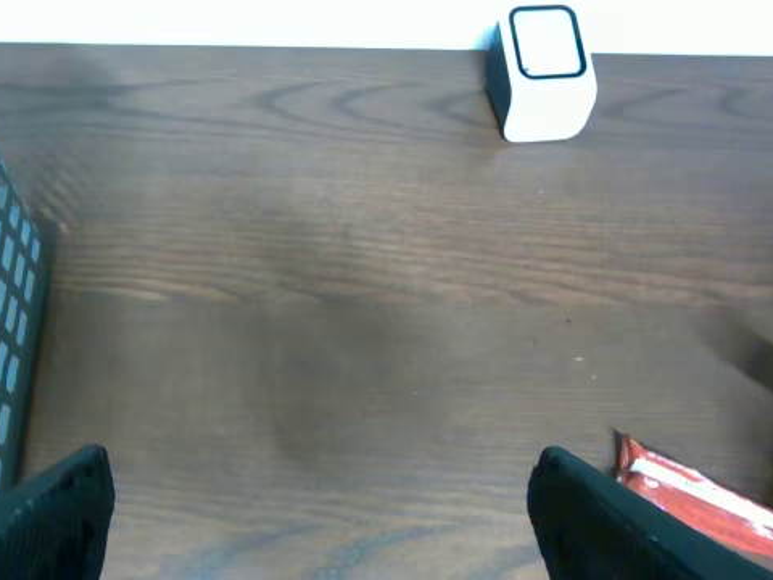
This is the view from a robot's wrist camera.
The lateral and vertical move bringing the gripper in line with the orange snack packet seen at <735, 521> is 30 cm right and 24 cm down.
For the fingertips to be even with the orange snack packet seen at <735, 521>, the arm must advance 19 cm.
